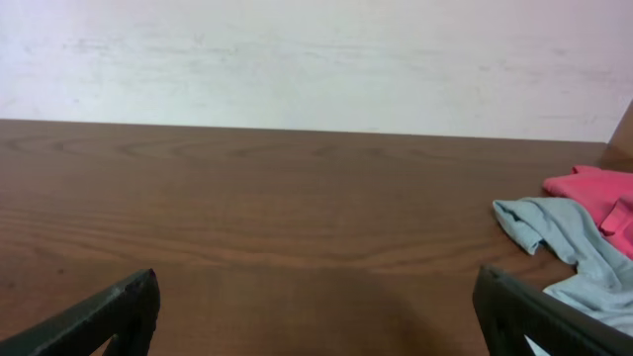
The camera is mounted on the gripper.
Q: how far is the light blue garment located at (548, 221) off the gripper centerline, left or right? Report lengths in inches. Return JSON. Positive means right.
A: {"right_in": 10.2}
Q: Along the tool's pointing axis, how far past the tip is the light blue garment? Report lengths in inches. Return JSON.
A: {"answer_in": 9.0}
